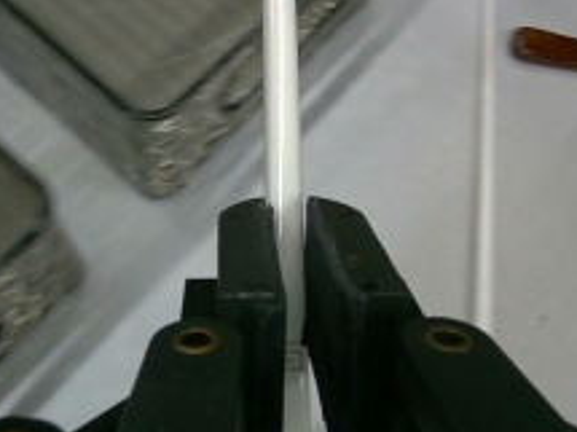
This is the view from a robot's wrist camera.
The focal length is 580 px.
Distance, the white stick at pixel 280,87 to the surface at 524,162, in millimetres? 205 millimetres
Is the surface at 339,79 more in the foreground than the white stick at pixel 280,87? no
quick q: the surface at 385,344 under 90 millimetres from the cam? yes
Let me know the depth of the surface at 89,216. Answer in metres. 0.227 metres
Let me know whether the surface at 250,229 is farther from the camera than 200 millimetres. no
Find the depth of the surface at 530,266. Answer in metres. 0.254 metres
